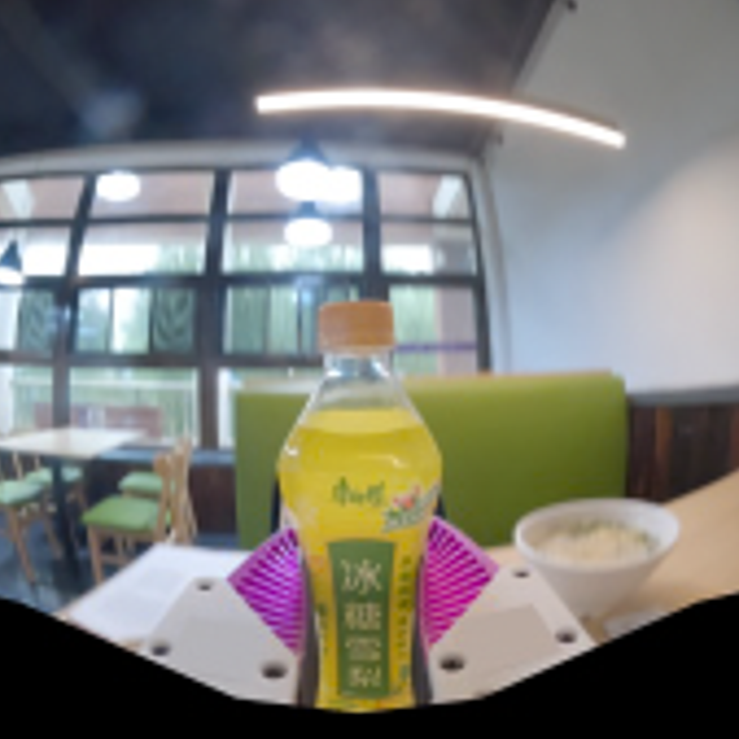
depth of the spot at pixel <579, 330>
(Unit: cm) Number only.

187.3

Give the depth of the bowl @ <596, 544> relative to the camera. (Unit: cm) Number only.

34.1

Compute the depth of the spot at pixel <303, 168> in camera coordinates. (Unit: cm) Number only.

167.4

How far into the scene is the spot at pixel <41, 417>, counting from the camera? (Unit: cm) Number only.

229.2

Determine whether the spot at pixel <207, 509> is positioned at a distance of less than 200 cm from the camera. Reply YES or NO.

NO

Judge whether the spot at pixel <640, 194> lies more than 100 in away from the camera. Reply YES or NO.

NO

